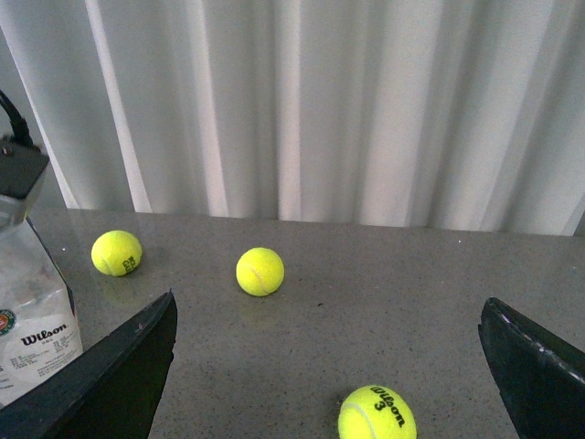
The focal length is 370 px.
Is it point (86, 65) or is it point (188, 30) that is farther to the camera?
point (86, 65)

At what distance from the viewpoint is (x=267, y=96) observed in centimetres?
61.5

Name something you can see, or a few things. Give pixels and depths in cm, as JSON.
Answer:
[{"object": "white pleated curtain", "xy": [320, 101], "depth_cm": 59.5}]

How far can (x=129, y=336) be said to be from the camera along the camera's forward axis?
7.9cm

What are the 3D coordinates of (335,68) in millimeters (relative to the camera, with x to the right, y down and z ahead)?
(68, -246, 573)

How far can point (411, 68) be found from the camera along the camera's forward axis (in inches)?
21.97

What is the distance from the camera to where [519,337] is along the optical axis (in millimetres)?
83

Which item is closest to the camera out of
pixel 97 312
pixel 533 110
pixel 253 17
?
pixel 97 312

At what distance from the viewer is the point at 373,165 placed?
656 millimetres

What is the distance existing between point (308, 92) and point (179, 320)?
1.294ft

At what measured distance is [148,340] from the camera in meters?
0.082

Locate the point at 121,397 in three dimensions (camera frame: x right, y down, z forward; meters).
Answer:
(-0.035, 0.035, 0.074)

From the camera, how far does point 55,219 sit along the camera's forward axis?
0.707 meters

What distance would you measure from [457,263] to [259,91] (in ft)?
1.439

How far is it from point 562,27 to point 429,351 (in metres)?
0.501

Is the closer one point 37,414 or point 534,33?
point 37,414

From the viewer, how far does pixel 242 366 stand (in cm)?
41.9

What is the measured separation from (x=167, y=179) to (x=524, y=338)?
699 mm
